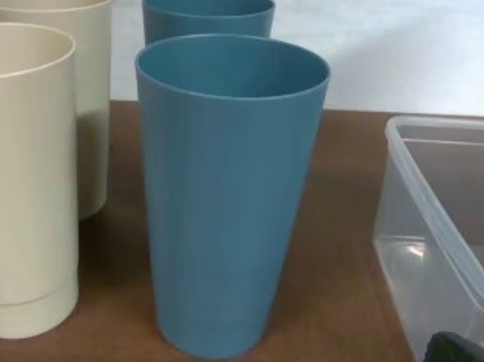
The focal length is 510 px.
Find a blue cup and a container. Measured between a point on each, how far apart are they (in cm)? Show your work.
Blue cup: at (232, 199), depth ≈ 22.8 cm
Container: at (481, 175), depth ≈ 36.4 cm
Offset across the image ≈ 19.2 cm
Depth offset = 36.4 - 22.8 = 13.6 cm
Distance = √(offset across the image² + depth offset²) = √(19.2² + 13.6²) = 23.5 cm
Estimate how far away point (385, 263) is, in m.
0.364
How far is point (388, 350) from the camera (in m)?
0.308
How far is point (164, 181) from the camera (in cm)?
23.8
